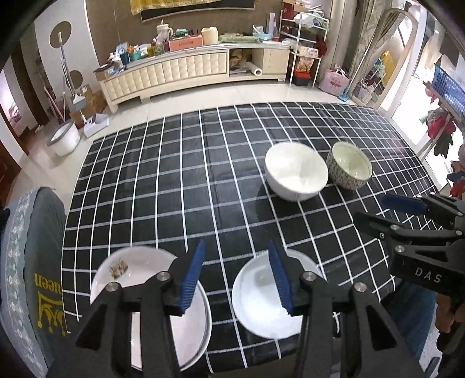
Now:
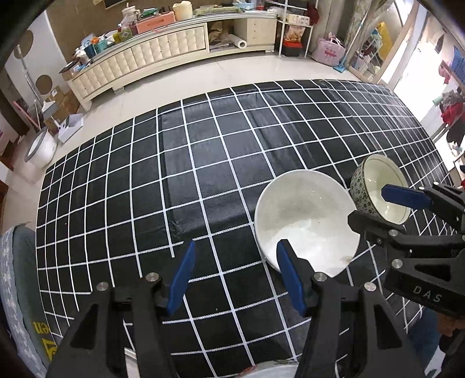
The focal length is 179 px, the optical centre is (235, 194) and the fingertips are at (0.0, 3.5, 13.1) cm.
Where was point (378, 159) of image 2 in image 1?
[350, 147]
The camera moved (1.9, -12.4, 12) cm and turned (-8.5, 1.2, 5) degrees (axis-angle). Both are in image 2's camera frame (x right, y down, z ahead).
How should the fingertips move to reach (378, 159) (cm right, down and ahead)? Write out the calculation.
Same point in image 1: (350, 147)
Lens distortion: too large to triangulate
Estimated depth ~ 19.0 cm
Right of the camera ~ 20.5 cm
Down from the camera ~ -5.1 cm
From the fingertips = (right, down, depth) - fingertips = (20.5, -5.1, 19.0) - (0.0, 3.5, 13.1) = (20.5, -8.6, 5.9) cm
Would closing now pinch that exact spot? no
